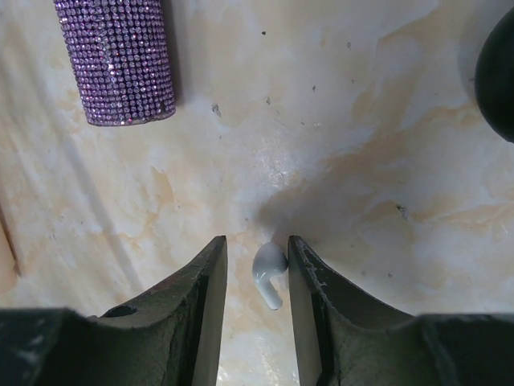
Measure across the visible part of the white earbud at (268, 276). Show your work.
Physical span ≈ 1.2 cm
Edge pixels: (252, 276), (279, 276)
Apparent span = 279 − 252 = 27 px
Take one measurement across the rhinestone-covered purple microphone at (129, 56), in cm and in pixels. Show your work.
Physical span ≈ 3.6 cm
Edge pixels: (72, 65), (168, 51)
Apparent span = √((168 − 72)² + (65 − 51)²) = 97 px
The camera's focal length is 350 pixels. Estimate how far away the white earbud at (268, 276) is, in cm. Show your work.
Distance = focal length × physical span ÷ apparent span = 350 × 1.2 ÷ 27 = 15.6 cm
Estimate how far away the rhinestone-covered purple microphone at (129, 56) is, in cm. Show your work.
Distance = focal length × physical span ÷ apparent span = 350 × 3.6 ÷ 97 = 13.0 cm
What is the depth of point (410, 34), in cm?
10.3
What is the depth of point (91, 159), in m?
0.20
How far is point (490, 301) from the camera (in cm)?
11.9
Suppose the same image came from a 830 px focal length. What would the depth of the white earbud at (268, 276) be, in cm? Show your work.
Distance = focal length × physical span ÷ apparent span = 830 × 1.2 ÷ 27 = 36.9 cm
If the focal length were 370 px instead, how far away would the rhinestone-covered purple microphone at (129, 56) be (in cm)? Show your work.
Distance = focal length × physical span ÷ apparent span = 370 × 3.6 ÷ 97 = 13.7 cm
